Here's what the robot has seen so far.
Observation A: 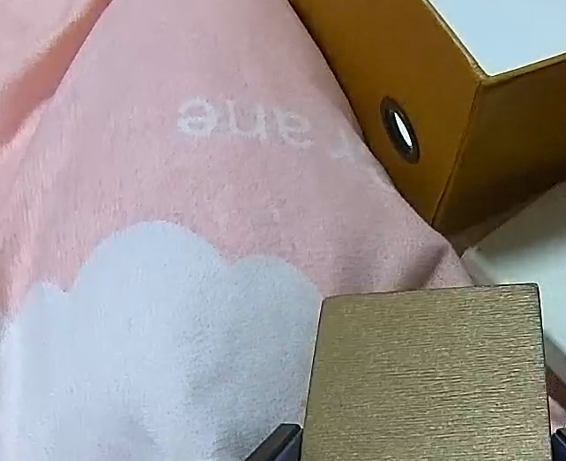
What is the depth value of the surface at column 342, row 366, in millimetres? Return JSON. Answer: {"value_mm": 143}
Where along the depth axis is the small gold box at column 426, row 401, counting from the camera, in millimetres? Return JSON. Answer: {"value_mm": 130}
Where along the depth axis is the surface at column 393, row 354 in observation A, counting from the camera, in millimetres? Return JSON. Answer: {"value_mm": 140}
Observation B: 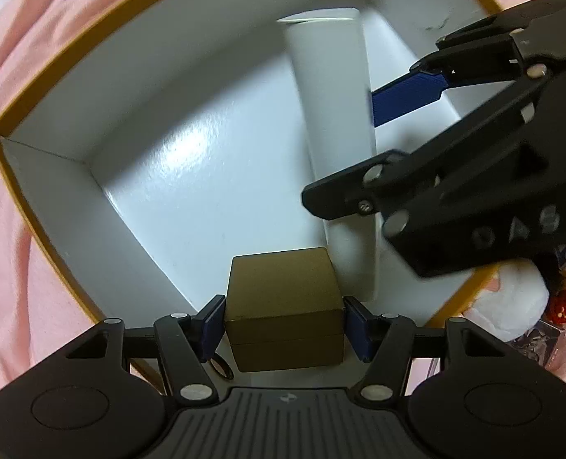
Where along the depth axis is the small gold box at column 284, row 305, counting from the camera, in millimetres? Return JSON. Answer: {"value_mm": 130}
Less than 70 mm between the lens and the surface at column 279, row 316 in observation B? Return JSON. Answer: {"value": false}
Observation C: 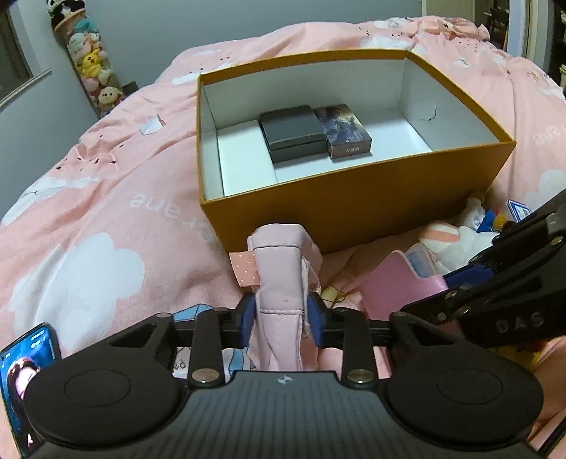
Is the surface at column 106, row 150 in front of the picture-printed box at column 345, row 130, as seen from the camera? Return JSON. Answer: {"value": false}
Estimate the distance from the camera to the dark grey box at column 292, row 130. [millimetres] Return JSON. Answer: {"value_mm": 305}
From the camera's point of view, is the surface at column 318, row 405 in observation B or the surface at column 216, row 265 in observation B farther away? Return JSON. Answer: {"value": "surface at column 216, row 265 in observation B"}
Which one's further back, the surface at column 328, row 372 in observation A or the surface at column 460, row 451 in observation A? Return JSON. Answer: {"value": "surface at column 328, row 372 in observation A"}
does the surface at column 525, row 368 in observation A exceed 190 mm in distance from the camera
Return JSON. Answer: {"value": false}
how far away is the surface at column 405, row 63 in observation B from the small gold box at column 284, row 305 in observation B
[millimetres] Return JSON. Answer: {"value_mm": 195}
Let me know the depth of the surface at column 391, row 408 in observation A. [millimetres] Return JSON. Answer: {"value_mm": 132}
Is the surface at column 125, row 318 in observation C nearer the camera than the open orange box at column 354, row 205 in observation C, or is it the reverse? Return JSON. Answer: {"value": "surface at column 125, row 318 in observation C"}
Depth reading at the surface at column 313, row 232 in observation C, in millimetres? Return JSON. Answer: {"value_mm": 208}
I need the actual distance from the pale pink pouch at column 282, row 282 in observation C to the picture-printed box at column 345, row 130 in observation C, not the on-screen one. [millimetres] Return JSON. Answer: {"value_mm": 245}
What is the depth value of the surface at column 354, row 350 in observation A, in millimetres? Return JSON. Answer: {"value_mm": 145}
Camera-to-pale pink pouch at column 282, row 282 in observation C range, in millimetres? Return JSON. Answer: {"value_mm": 146}
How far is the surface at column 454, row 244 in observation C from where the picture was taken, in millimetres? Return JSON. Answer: {"value_mm": 185}
